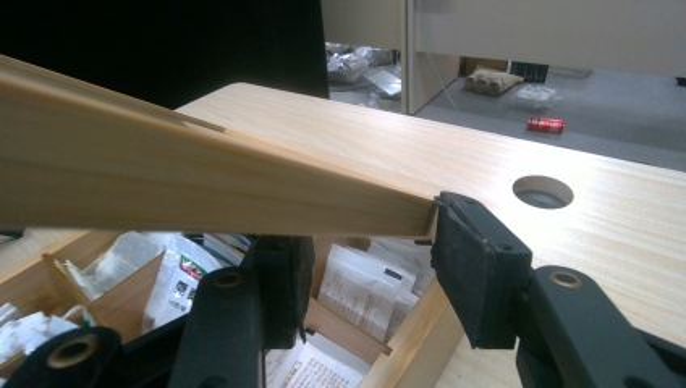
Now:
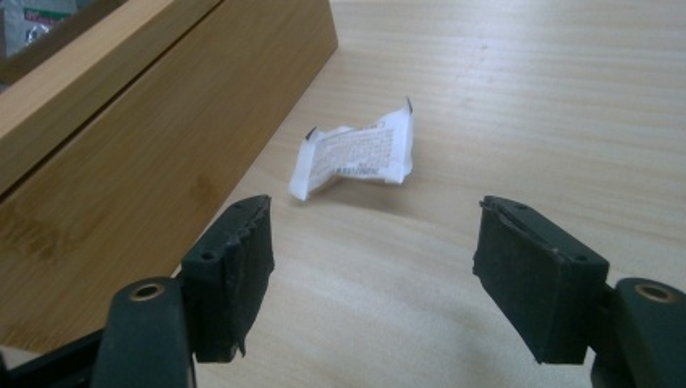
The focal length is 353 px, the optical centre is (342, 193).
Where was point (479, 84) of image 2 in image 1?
out of view
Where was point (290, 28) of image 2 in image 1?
[444, 341]
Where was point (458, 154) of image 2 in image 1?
out of view
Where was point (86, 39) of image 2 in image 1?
out of view
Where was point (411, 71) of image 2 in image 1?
out of view
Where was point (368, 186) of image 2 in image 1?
out of view
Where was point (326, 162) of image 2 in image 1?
out of view
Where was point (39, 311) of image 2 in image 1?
out of view
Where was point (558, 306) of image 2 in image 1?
on the gripper
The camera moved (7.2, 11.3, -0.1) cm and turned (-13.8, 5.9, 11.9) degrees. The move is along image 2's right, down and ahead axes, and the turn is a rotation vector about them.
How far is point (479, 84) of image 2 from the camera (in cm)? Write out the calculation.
Match in image 1: out of view, so can't triangulate
Estimated depth ≈ 20.1 cm
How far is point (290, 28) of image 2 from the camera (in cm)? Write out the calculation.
Match in image 1: (444, 341)
Lens distortion: small
With the camera's turn undone = (444, 341) rotated by (13.8, -5.9, -11.9) degrees = (418, 229)
Disparity in y = 229 − 28 = 201 px
Pixels from centre = 229 − 193 = 36 px
Depth = (focal length × move down − pixels from centre × move ahead) / disparity = (353 × 11.3 − 36 × (-0.1)) / 201 = (3988.9 − (-3.6)) / 201 = 3992.5 / 201 = 19.9 cm
